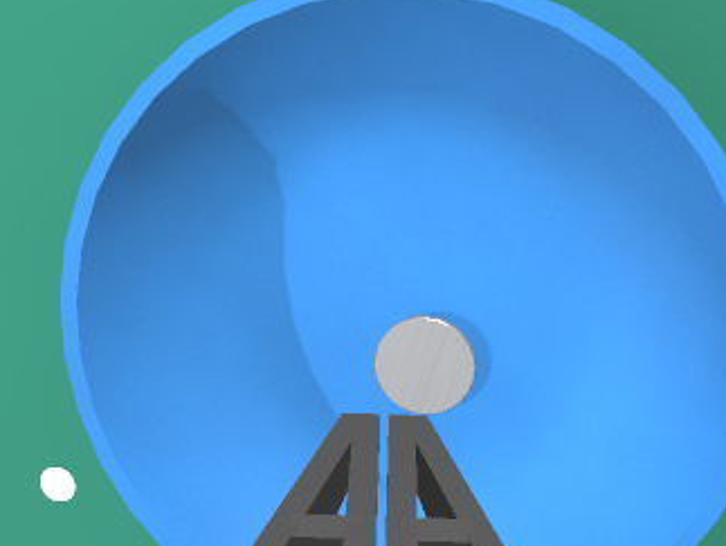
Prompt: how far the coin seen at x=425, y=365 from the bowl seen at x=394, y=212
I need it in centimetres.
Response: around 2.8 centimetres

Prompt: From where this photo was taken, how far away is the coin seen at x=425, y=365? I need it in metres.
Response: around 0.173 metres

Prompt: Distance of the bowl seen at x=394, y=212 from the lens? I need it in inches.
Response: around 6.7 inches

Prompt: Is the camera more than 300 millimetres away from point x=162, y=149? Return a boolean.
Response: false

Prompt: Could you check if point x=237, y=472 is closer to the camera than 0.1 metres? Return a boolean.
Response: false

